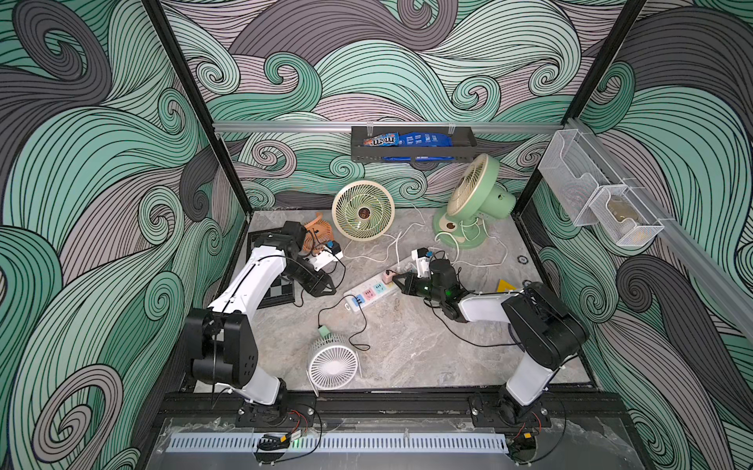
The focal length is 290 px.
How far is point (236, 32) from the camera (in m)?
0.782
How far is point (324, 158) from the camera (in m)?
1.088
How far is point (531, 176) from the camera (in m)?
1.139
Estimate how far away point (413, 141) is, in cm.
93.7
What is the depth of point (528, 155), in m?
1.072
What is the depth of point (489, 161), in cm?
91.2
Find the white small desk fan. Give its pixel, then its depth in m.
(333, 365), 0.734 m
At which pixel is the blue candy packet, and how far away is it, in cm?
(406, 140), 94.3 cm
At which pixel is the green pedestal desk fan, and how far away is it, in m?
(478, 195), 0.871 m
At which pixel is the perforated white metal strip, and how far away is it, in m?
(497, 442), 0.710 m
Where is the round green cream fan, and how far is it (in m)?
(362, 210), 1.034 m
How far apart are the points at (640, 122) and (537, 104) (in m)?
0.299
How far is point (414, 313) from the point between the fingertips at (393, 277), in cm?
13.7
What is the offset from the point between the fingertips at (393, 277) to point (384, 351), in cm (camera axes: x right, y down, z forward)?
-3.0, 21.2, -6.9
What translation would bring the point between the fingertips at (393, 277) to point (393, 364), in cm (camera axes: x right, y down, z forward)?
-0.6, 23.7, -9.2
